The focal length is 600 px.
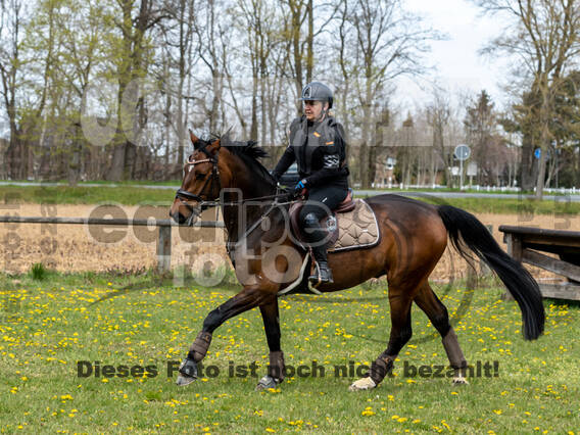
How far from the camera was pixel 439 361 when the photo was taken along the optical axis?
7.05 m

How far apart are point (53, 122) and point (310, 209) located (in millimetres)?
23357

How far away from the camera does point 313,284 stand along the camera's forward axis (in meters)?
6.01

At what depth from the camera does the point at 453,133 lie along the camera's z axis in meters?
63.8

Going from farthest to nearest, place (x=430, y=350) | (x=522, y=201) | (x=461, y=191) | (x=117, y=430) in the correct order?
(x=461, y=191) > (x=522, y=201) > (x=430, y=350) > (x=117, y=430)

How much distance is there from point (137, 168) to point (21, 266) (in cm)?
3051

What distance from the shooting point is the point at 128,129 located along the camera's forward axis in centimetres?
2812

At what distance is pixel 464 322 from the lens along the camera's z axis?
928cm

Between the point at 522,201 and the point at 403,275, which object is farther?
the point at 522,201

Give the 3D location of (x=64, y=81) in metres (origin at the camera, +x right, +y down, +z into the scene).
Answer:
(-9.82, -5.94, 26.22)

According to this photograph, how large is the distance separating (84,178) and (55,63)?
27.9 meters

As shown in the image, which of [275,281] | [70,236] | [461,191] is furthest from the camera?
[461,191]

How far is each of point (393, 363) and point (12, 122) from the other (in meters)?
32.3

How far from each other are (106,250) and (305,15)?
68.0 feet

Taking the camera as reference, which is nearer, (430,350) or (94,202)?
(430,350)

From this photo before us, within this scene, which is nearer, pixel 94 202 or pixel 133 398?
pixel 133 398

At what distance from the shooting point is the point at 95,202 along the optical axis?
23652mm

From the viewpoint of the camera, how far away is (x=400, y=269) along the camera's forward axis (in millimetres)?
6203

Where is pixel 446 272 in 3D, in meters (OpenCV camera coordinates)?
(3.65, 1.27, 14.08)

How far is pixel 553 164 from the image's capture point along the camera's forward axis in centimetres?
6112

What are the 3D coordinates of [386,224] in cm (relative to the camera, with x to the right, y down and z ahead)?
(100, 7, 627)

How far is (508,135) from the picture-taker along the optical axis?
67.0m

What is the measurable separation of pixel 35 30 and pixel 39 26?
0.82 ft
